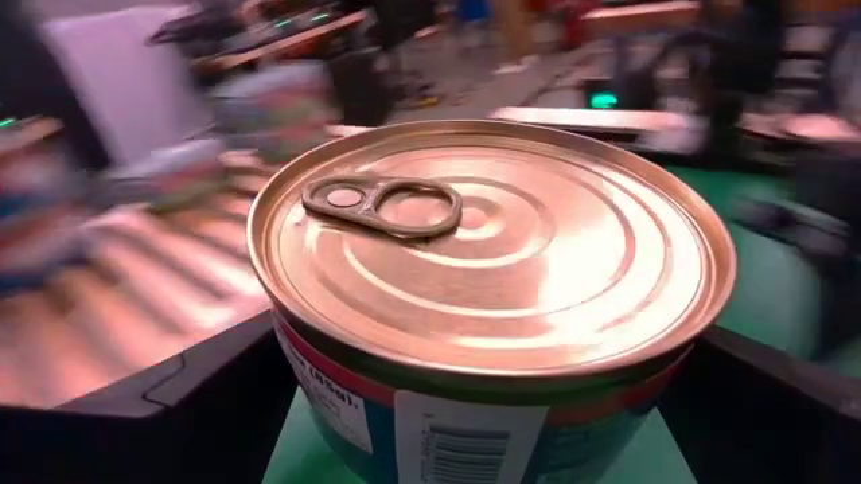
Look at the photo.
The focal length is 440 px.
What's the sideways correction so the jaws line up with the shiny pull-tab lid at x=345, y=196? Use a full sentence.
To be in line with the shiny pull-tab lid, the fingertips should slide 0.028 m to the left.
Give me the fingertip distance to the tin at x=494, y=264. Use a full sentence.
From the end effector fingertips to the tin at x=494, y=264 it is 0.032 m.
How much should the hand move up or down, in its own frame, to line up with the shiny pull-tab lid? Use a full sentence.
Seen from the wrist camera, the shiny pull-tab lid sits off the gripper axis vertically, at 0.034 m up.
